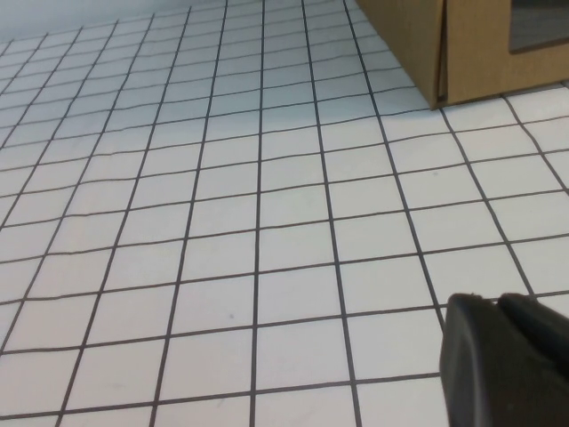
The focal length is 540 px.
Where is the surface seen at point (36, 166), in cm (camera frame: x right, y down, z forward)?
(-20.3, -4.2, 44.3)

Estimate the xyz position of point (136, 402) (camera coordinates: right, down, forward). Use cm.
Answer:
(-7.0, 8.5, 25.3)

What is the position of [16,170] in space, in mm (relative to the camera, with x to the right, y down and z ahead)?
(-219, -40, 444)

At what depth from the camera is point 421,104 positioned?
0.406m

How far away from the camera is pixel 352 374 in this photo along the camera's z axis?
244 millimetres

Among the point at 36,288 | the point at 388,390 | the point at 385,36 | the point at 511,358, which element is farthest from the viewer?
the point at 385,36

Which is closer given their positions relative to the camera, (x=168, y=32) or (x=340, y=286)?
(x=340, y=286)

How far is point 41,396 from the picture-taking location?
266 mm

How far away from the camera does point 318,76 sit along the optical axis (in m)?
0.474

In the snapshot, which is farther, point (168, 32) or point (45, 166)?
point (168, 32)

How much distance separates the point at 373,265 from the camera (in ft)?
0.957

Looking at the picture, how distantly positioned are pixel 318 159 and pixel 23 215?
21.5 centimetres

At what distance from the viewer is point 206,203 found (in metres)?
0.361

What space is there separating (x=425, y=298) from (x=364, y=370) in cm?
5.1

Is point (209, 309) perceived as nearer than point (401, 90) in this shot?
Yes

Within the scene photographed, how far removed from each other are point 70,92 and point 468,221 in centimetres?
42.2

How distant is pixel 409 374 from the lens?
239mm

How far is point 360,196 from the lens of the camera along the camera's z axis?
33.8cm

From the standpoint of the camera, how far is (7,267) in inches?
13.70

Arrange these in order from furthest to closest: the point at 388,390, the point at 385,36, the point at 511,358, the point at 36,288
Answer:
the point at 385,36 > the point at 36,288 > the point at 388,390 > the point at 511,358

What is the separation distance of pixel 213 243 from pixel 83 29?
19.70 inches

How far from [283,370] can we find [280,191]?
0.137 meters

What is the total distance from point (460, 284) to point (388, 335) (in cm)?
4.8
